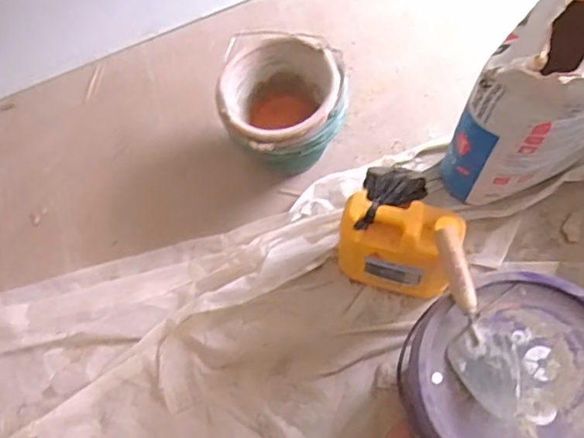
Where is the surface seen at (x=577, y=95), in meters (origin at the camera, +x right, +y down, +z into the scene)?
(0.423, -0.183, 0.812)

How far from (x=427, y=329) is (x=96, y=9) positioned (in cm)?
142.7

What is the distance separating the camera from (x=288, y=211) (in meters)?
1.228

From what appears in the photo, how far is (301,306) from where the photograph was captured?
114.8cm

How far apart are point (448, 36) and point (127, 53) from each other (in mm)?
821

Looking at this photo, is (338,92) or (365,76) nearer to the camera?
(338,92)

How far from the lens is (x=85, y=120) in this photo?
1385mm

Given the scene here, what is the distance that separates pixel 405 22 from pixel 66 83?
887mm

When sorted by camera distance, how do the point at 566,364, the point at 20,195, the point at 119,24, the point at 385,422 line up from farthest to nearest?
the point at 119,24, the point at 20,195, the point at 385,422, the point at 566,364

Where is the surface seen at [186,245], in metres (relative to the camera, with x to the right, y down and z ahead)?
(-0.242, 0.061, 1.254)

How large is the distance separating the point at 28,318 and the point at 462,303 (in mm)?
932

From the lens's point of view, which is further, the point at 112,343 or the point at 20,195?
the point at 20,195

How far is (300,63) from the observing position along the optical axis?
1.204 meters

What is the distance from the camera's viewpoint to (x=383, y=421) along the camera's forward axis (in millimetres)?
1073

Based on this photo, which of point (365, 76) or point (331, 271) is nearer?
point (331, 271)

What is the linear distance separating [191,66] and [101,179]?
0.365 metres

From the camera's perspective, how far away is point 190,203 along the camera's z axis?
1.295 m

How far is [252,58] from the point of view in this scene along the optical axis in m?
1.143

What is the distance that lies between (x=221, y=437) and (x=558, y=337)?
0.661 metres

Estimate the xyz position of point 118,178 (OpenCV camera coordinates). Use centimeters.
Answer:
(-41.7, -9.8, 131.6)

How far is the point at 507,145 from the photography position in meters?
0.981

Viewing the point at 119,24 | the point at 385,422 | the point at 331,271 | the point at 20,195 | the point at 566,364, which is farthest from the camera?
the point at 119,24

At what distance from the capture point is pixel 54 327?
1.196 metres
